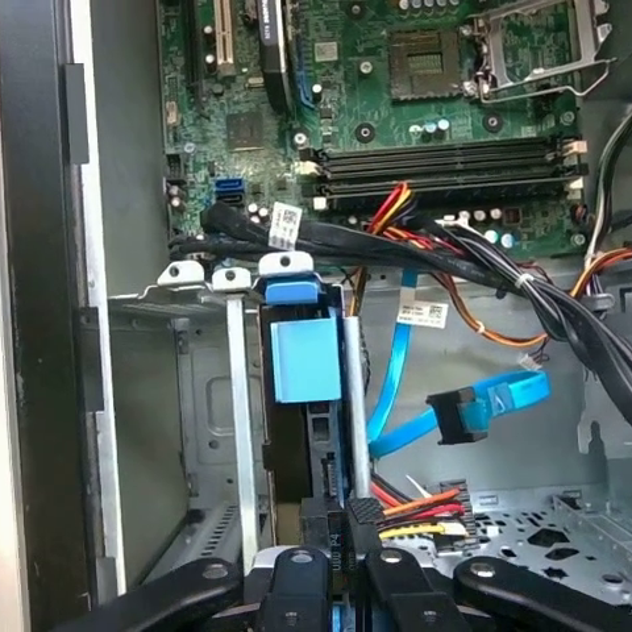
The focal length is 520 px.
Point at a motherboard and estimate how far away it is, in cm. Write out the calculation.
Location: (308, 104)
Edges: (163, 129), (578, 129)
Size in the image = 578 - 163 = 415 px
True size ~ 24.5 cm
Distance = focal length * true size / size in the image = 520 * 24.5 / 415 = 30.7 cm
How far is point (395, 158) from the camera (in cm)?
29.9
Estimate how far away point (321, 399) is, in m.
0.168
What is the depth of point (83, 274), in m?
0.159
